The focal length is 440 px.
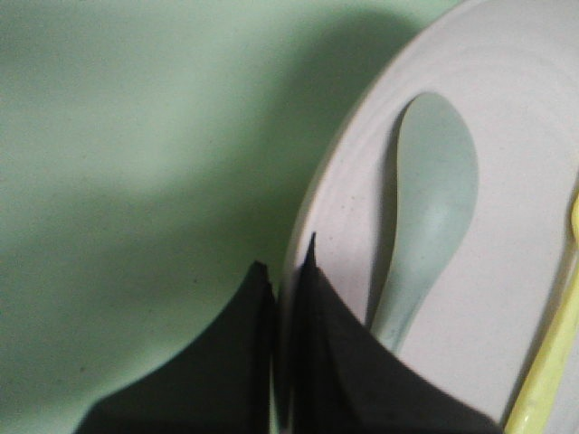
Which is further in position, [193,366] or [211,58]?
[211,58]

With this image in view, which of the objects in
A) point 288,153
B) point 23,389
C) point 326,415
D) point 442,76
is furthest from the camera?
point 288,153

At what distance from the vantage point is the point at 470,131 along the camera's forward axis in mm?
179

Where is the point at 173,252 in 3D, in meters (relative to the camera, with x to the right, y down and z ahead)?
(-0.043, 0.021, 0.164)

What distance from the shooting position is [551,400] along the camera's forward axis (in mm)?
211

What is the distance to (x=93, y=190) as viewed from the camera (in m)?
0.149

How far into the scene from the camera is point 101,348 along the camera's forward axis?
0.148 metres

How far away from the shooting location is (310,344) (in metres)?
0.090

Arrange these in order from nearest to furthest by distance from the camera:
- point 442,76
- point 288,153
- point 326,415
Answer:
1. point 326,415
2. point 442,76
3. point 288,153

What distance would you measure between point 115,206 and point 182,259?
0.101ft

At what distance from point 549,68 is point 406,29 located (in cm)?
6.6

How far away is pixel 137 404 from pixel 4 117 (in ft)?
0.372

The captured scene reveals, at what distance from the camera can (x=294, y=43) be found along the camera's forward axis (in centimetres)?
19.8

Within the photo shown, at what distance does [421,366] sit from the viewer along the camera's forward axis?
180 millimetres

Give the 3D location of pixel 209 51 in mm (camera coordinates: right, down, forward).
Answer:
(-32, -58, 176)

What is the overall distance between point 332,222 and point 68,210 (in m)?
0.086

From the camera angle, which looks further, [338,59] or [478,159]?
[338,59]

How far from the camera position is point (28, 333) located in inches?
5.34

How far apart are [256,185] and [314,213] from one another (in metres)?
0.069

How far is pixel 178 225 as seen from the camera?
166 mm

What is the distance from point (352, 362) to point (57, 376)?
0.359ft

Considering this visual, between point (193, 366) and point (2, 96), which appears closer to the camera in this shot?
point (193, 366)

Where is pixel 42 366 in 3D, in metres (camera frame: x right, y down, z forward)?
(-0.076, 0.052, 0.137)
